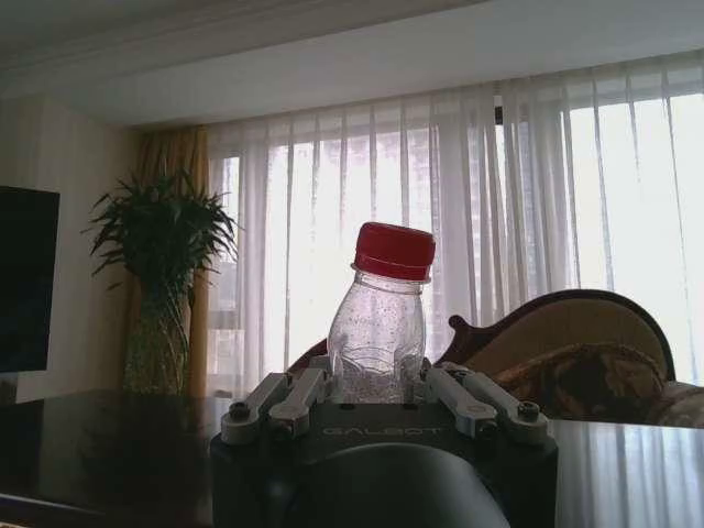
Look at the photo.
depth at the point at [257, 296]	9.4 feet
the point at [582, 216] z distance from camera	7.8 feet
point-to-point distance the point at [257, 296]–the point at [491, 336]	5.2 feet
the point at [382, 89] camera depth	8.3 feet
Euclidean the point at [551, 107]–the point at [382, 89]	3.2 feet
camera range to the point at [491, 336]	6.1 feet
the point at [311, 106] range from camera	9.0 feet
